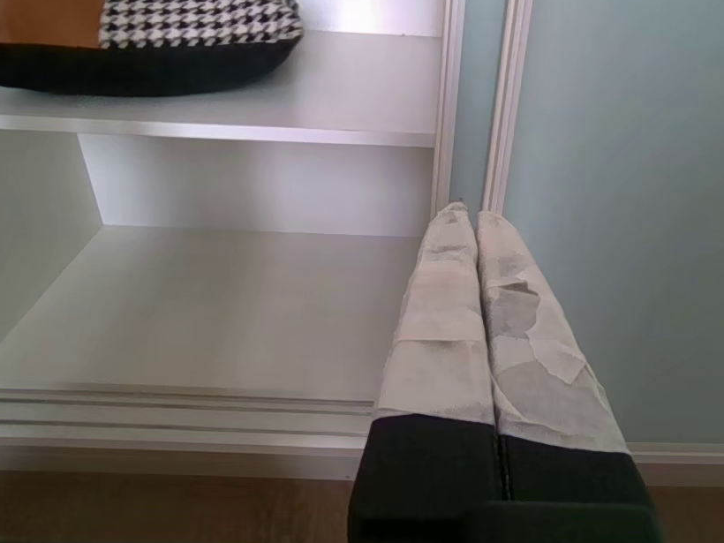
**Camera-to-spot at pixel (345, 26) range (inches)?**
38.5 inches

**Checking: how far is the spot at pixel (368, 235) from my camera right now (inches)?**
48.0 inches

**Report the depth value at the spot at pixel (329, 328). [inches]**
39.7 inches

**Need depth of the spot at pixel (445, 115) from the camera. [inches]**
22.1 inches

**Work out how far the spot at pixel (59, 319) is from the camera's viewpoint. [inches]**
40.8 inches

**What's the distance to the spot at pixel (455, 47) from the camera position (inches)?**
20.4 inches

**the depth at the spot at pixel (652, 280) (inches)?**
24.5 inches

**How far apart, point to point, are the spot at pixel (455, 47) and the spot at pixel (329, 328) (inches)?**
23.4 inches

